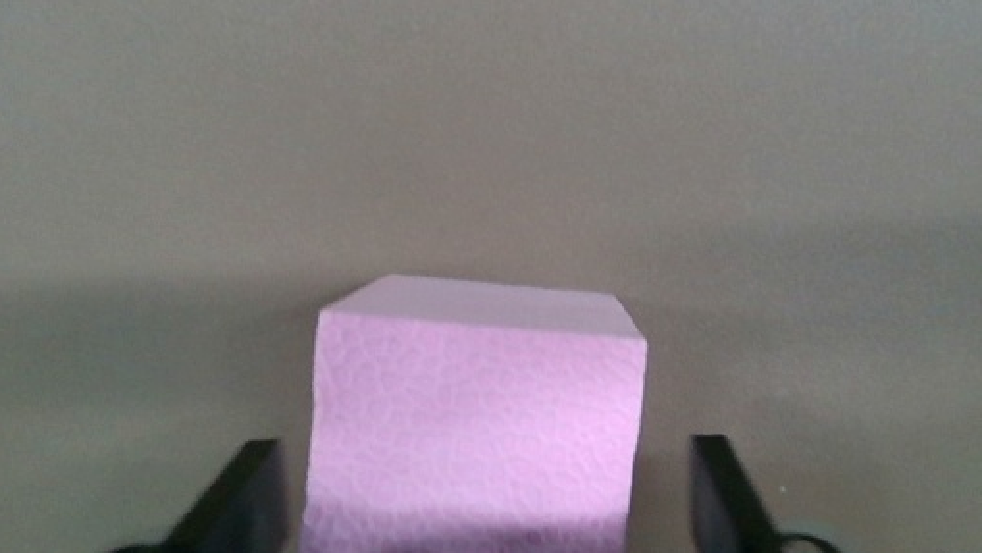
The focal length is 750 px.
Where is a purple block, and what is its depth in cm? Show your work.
Position in the image: (478, 407)
Endpoints: (310, 453), (630, 482)
Apparent size = √((630 - 310)² + (482 - 453)²) = 321 px
Real size ≈ 5.9 cm
Depth = focal length × real size / apparent size = 750 × 5.9 / 321 = 13.8 cm
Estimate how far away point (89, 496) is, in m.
0.20
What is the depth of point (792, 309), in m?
0.19
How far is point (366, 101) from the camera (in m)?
0.19
